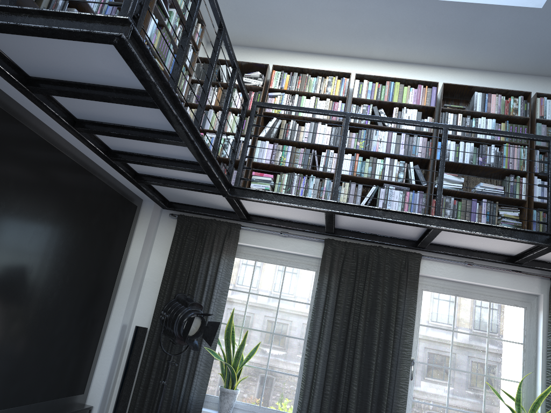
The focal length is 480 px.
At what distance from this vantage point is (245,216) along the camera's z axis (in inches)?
187

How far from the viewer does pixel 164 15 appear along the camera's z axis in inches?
151

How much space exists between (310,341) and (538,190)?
101 inches

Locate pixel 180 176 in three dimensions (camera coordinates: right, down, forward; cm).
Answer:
(-81, -9, 408)

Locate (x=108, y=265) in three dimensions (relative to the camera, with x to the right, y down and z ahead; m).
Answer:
(-1.52, 0.71, 4.35)

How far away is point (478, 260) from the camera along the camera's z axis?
4.59 metres

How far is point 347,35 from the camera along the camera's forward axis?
508 cm

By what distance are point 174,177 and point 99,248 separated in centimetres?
90

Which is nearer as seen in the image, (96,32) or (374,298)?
(96,32)

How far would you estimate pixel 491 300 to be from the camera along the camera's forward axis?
4.57 metres

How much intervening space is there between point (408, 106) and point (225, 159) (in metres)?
1.97

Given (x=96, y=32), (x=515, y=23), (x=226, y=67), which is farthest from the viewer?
(x=226, y=67)

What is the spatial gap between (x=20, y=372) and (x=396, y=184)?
352 cm

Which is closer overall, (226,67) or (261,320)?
(261,320)

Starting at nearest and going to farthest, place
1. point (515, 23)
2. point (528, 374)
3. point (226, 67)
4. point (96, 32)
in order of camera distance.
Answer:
1. point (96, 32)
2. point (528, 374)
3. point (515, 23)
4. point (226, 67)

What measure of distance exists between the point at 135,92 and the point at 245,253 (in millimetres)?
2709

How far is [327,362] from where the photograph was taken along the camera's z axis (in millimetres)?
4334

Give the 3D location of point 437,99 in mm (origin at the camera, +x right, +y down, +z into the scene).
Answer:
(1739, -940, 5111)

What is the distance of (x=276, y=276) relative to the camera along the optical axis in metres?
4.90

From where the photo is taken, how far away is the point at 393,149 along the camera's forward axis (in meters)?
4.77

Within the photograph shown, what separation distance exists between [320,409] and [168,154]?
2629mm

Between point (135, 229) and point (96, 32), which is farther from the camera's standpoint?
point (135, 229)

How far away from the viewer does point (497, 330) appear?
4509mm
